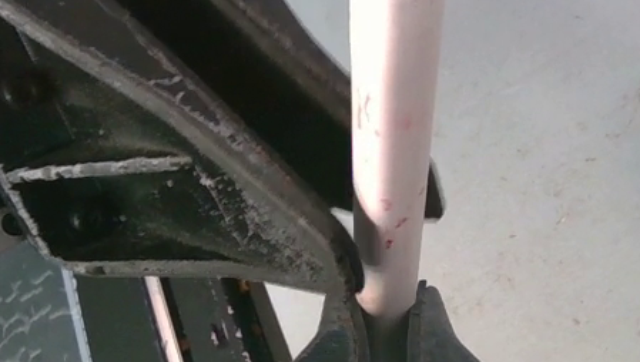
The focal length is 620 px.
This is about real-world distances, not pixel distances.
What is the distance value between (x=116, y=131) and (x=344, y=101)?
1.81 inches

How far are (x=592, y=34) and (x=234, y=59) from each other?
0.302m

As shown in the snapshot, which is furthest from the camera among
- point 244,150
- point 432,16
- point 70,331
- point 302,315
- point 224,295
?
point 70,331

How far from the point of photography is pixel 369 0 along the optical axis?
0.083 metres

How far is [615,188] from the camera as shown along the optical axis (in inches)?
12.97

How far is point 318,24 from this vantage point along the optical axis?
1.511ft

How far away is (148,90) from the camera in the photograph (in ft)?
0.353

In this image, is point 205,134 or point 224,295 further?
point 224,295

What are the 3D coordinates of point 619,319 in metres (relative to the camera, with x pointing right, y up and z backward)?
(0.161, -0.074, -0.308)

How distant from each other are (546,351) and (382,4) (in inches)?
11.44

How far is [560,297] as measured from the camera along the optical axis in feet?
1.070

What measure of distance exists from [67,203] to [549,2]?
333 millimetres

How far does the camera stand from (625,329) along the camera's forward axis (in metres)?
0.306

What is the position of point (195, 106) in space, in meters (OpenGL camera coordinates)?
(-0.020, 0.012, -0.108)

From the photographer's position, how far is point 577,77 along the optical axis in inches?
14.11

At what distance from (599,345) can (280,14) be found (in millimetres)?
270

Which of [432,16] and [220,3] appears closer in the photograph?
[432,16]

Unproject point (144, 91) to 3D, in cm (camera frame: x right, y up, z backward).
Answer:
(-2.9, 1.5, -10.8)

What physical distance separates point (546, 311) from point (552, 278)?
19 mm

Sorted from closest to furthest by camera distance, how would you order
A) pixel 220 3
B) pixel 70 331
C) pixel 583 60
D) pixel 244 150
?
1. pixel 244 150
2. pixel 220 3
3. pixel 583 60
4. pixel 70 331

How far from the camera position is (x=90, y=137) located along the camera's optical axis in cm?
13.5

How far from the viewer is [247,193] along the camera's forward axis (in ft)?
0.354

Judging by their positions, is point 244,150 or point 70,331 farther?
point 70,331
